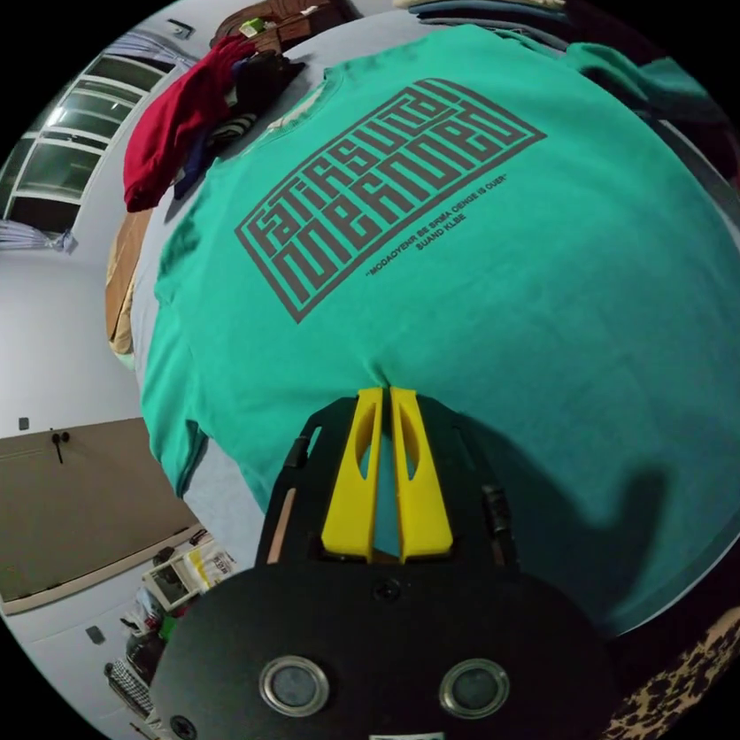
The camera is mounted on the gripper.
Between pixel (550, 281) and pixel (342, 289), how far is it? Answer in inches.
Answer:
6.1
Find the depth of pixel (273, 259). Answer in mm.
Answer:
221
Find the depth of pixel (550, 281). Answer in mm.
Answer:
137
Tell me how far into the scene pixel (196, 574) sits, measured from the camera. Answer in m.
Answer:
0.863
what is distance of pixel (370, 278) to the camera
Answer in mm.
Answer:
186
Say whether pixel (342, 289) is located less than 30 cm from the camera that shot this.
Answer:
yes
